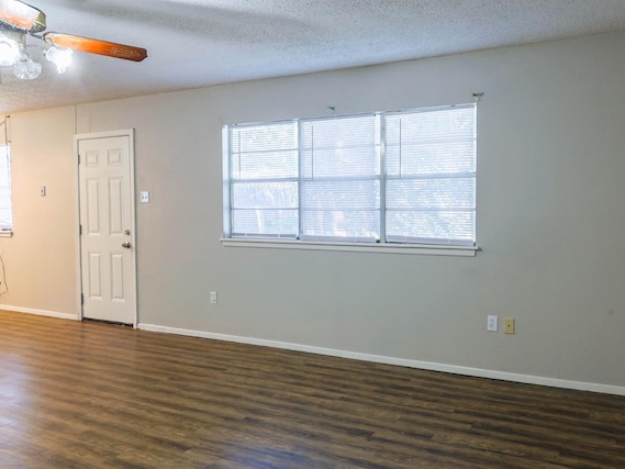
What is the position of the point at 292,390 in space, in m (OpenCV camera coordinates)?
(-0.13, 1.05, 3.70)

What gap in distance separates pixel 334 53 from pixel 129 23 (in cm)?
143

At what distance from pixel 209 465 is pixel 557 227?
104 inches

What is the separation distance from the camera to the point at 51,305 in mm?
6374

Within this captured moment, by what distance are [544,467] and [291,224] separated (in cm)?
283

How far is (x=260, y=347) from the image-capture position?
16.0 ft

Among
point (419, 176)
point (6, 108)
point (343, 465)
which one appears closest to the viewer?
point (343, 465)

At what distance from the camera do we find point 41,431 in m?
3.05

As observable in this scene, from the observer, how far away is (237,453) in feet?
9.02

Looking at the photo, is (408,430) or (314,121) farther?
(314,121)

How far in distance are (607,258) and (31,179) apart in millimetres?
5979

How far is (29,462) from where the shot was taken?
267 centimetres

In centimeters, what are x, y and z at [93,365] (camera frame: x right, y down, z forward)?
(-172, 103, 436)

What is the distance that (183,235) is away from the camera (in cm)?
536

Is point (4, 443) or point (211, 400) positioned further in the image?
point (211, 400)

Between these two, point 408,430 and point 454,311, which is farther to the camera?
point 454,311

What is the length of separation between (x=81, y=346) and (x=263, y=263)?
179 cm

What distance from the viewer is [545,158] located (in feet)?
12.2

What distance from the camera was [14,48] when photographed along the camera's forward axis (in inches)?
101

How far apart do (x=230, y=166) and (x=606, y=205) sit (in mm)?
3144

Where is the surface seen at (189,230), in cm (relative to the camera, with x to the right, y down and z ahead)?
(-118, -4, 532)

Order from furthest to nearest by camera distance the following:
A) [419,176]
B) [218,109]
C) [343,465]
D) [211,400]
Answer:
[218,109]
[419,176]
[211,400]
[343,465]

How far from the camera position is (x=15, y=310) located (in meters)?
6.64
